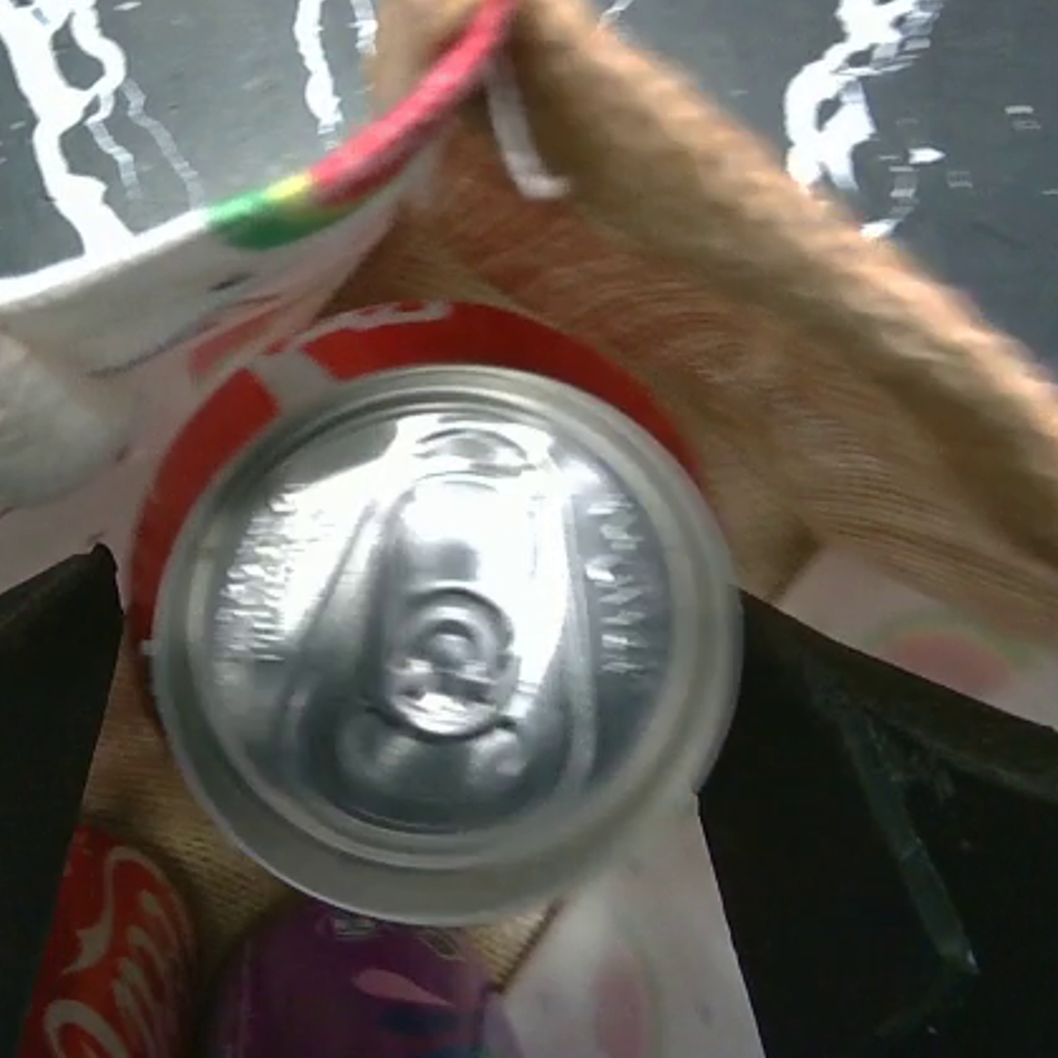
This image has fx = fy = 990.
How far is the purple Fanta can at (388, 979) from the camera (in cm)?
20.9
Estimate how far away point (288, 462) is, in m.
0.093
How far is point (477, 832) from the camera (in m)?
0.092
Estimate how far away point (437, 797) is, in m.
0.091
